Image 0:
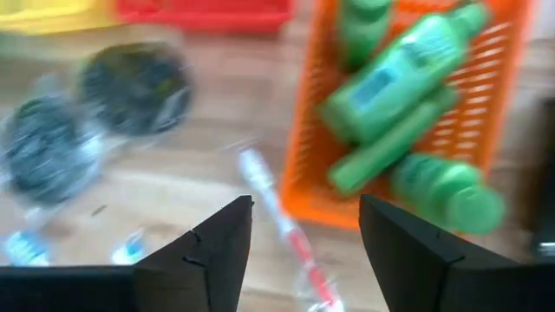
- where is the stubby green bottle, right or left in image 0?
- Right
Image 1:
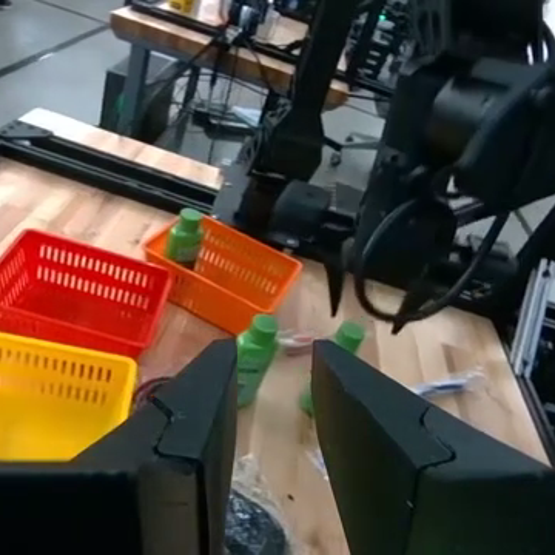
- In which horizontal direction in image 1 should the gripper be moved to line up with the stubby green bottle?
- Left
